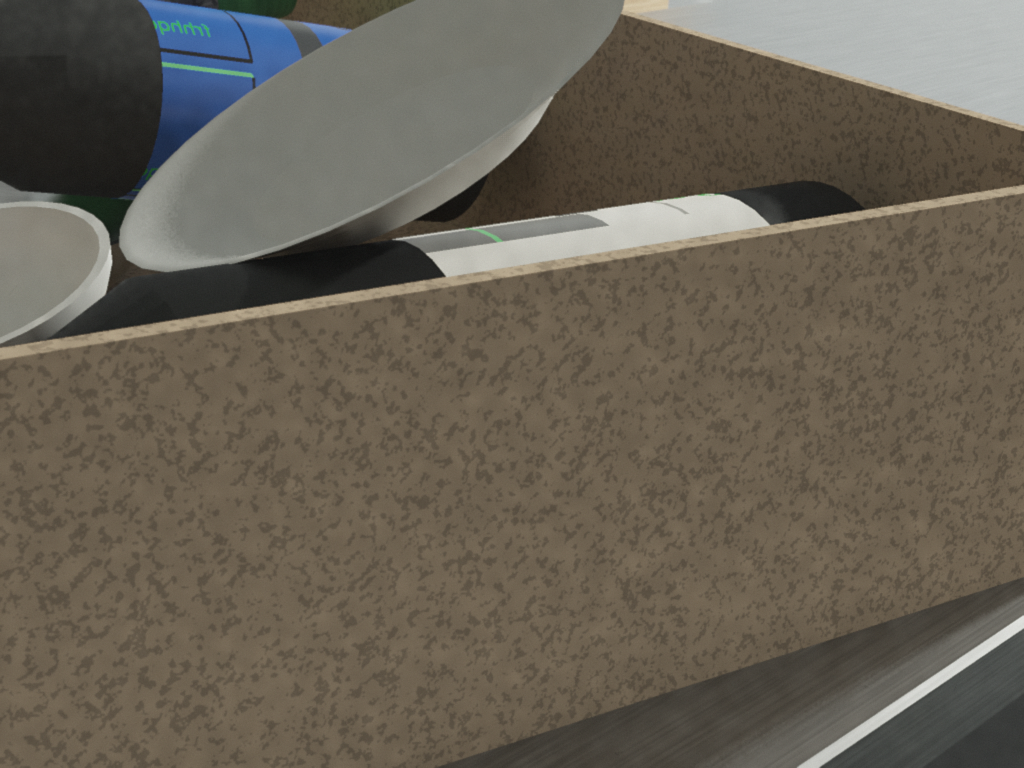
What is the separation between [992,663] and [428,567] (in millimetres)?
180

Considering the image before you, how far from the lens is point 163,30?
63.8 centimetres

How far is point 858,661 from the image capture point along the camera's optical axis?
0.47 m

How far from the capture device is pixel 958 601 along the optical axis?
498mm

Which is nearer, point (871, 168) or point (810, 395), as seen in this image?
point (810, 395)

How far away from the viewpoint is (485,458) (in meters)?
0.39

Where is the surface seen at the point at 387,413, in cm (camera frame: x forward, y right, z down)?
(37.0, -2.6, 0.6)

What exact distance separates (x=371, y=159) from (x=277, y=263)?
8.3 centimetres

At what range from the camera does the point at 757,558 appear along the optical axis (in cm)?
44.8

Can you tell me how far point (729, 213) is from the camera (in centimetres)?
53.5

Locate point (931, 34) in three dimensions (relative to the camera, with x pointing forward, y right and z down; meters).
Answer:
(1.342, 0.323, -0.269)

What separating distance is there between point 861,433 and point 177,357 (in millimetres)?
195

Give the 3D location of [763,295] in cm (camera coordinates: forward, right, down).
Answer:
(41.7, 6.0, -2.1)

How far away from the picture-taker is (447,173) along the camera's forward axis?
46.4 centimetres

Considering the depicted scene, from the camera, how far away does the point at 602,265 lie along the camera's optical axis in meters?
0.39

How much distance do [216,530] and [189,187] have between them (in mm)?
233

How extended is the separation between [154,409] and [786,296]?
0.16 meters

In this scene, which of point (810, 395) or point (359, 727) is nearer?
point (359, 727)

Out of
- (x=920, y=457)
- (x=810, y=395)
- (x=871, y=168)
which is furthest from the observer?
(x=871, y=168)

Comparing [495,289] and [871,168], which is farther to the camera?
[871,168]

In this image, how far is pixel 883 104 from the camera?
1.868 ft

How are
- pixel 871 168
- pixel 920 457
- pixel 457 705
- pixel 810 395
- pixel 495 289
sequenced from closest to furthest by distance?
pixel 495 289 → pixel 457 705 → pixel 810 395 → pixel 920 457 → pixel 871 168

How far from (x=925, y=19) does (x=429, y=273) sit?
1029 millimetres
